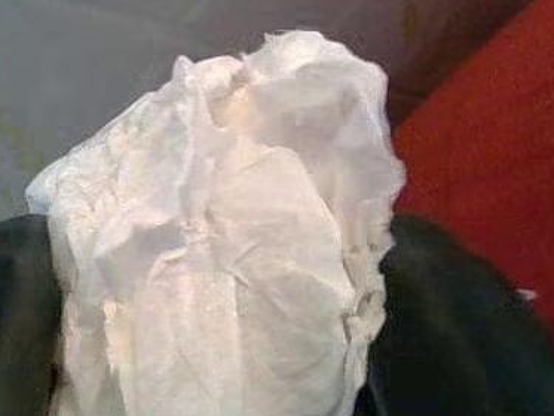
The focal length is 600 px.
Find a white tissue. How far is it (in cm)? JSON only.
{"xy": [219, 220], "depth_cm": 8.1}
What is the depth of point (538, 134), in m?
0.245
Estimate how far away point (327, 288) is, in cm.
7.6
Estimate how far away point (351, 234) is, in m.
0.085
